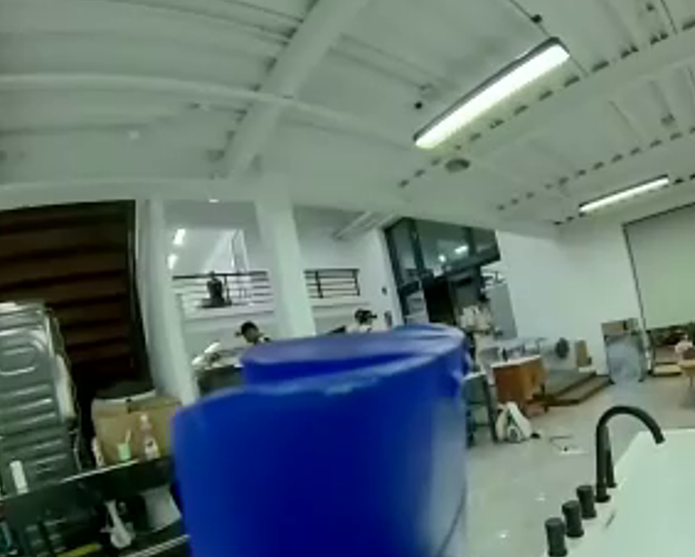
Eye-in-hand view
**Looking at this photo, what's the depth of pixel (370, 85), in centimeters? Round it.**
255 centimeters.

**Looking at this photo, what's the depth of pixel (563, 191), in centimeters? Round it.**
451 centimeters.

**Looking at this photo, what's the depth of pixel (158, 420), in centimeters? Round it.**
213 centimeters.

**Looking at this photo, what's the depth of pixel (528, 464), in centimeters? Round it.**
251 centimeters.

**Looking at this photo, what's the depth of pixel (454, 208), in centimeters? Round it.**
453 centimeters.

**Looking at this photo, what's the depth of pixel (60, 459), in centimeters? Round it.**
198 centimeters.

